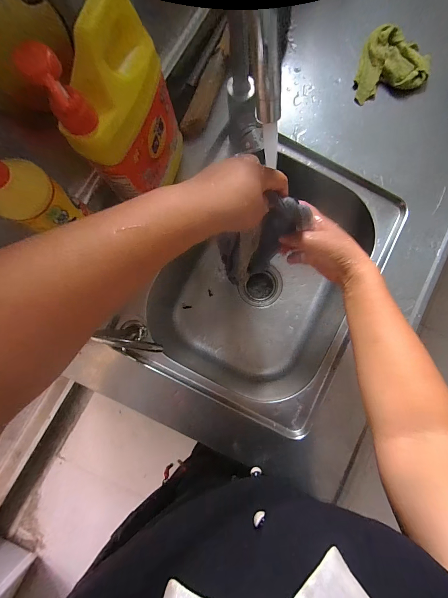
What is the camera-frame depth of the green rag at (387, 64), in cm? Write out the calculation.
Edge pixels: (393, 24), (358, 104)
Real size across the view ≈ 16.9 cm
Size in pixels = sqrt((393 - 358)^2 + (104 - 24)^2) = 87 px
Focal length ≈ 270 px
Depth = focal length * real size / size in pixels = 270 * 16.9 / 87 = 52.4 cm
